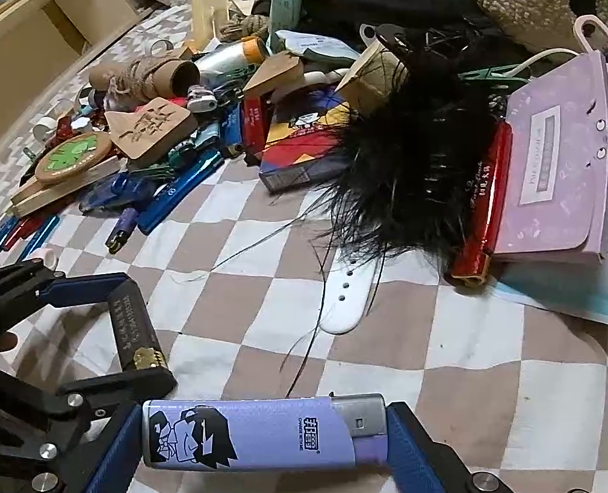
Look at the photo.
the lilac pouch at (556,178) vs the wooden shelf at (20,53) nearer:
the lilac pouch
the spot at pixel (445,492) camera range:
6.5 centimetres
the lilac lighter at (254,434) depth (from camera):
9.9 centimetres
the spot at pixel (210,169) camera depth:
26.9 centimetres
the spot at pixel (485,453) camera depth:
9.8 centimetres
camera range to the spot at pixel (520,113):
15.0 centimetres
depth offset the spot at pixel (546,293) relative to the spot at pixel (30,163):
-35.6 centimetres
